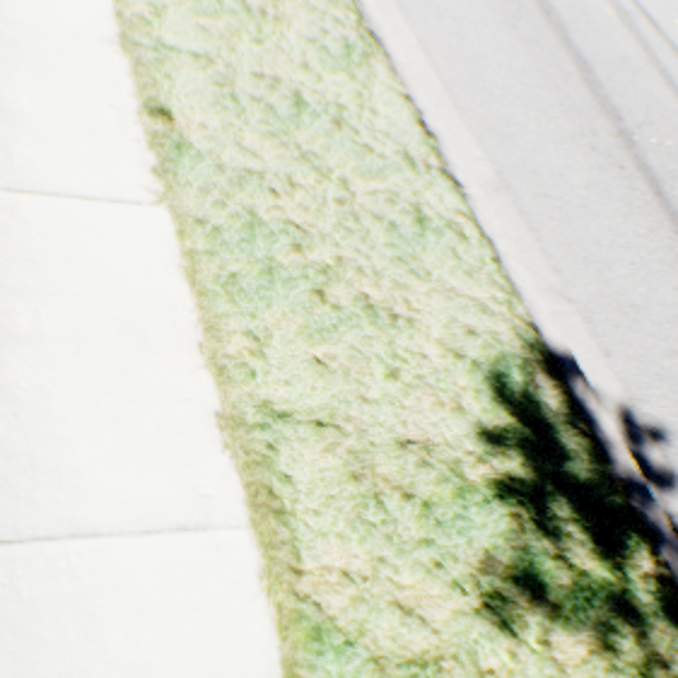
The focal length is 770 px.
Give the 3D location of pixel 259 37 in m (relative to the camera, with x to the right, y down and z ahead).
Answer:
(-0.57, -1.93, 5.30)

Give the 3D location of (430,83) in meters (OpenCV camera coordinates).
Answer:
(0.57, -1.79, 6.11)

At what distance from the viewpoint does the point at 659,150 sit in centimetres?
686

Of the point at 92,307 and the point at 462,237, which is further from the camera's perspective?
the point at 462,237

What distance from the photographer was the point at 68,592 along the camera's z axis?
238cm

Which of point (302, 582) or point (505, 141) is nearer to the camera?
point (302, 582)

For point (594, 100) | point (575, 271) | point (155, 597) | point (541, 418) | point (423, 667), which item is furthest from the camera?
point (594, 100)

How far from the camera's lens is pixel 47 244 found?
11.0ft

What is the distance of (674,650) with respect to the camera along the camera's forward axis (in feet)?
11.2

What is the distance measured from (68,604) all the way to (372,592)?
3.80 ft

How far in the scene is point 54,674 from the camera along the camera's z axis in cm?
219

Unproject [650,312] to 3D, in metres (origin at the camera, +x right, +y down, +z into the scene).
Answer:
(1.81, -0.11, 5.27)

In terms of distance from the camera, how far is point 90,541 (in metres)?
2.53

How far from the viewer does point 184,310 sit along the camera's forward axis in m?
3.45

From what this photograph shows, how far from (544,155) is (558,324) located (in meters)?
1.75

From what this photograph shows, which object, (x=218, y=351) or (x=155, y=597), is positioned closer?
(x=155, y=597)

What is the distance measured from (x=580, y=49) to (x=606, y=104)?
82 cm

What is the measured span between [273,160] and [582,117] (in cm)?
319

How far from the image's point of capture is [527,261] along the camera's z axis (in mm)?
5093

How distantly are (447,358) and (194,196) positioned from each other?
1504 mm

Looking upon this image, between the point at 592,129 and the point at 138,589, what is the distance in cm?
540

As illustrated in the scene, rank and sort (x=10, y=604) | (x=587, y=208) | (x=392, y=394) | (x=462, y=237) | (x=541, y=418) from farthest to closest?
(x=587, y=208), (x=462, y=237), (x=541, y=418), (x=392, y=394), (x=10, y=604)

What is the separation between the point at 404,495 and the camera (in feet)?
10.8
